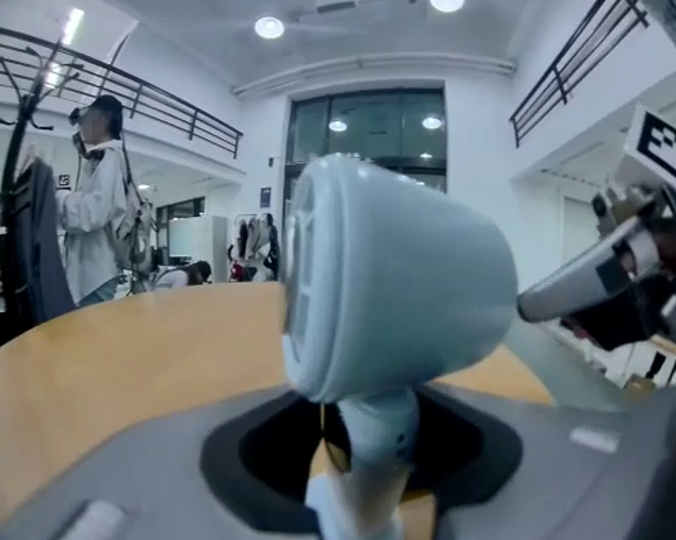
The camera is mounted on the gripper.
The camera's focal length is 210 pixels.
Q1. How far does the camera sit from the point at x=205, y=184, in m? Number only.
A1. 4.30

Q2. Can you see whether the point at x=193, y=397 or the point at x=533, y=173 is farther from the camera?
A2. point at x=533, y=173

Q3. Out of the point at x=172, y=231 and the point at x=440, y=147, which is closer in?
A3. point at x=440, y=147

Q4. Any idea how far the point at x=200, y=123 is from the point at x=251, y=251, in m? Number only.
A4. 2.78

Q5. depth from camera for the point at x=251, y=251
Measure in m. Number only.
A5. 3.84

